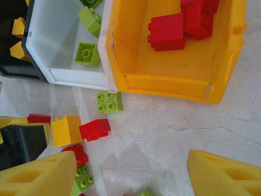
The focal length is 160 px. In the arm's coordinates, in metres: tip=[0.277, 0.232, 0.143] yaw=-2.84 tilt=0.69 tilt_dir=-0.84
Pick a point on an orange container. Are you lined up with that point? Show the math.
Orange container: pixel (163, 83)
Spot straight below the gripper: (162, 138)
Gap right in the image ~ 0.009 m
Gap up in the image ~ 0.064 m
Image right, in the arm's axes = (cos(yaw), sin(yaw)) = (cos(-2.84), sin(-2.84)) = (-0.955, -0.297)
Image up, in the arm's axes = (-sin(yaw), cos(yaw)) = (0.297, -0.955)
Move = gap right * image right + gap up * image up = 0.009 * (-0.955, -0.297) + 0.064 * (0.297, -0.955) = (0.010, -0.064) m
Goal = tip + move = (0.277, 0.232) + (0.010, -0.064) = (0.287, 0.168) m
Distance to move = sqrt(0.010**2 + (-0.064)**2) = 0.065 m
Lined up (within 0.02 m)? 0.065 >= 0.02, so no
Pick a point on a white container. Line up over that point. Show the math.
White container: pixel (61, 40)
Spot straight below the gripper: (162, 138)
Gap right in the image ~ -0.147 m
Gap up in the image ~ 0.151 m
Image right, in the arm's axes = (cos(yaw), sin(yaw)) = (cos(-2.84), sin(-2.84)) = (-0.955, -0.297)
Image up, in the arm's axes = (-sin(yaw), cos(yaw)) = (0.297, -0.955)
Move = gap right * image right + gap up * image up = -0.147 * (-0.955, -0.297) + 0.151 * (0.297, -0.955) = (0.185, -0.101) m
Goal = tip + move = (0.277, 0.232) + (0.185, -0.101) = (0.462, 0.131) m
Distance to move = sqrt(0.185**2 + (-0.101)**2) = 0.211 m
Lined up to begin with (within 0.02 m)? 0.211 >= 0.02, so no
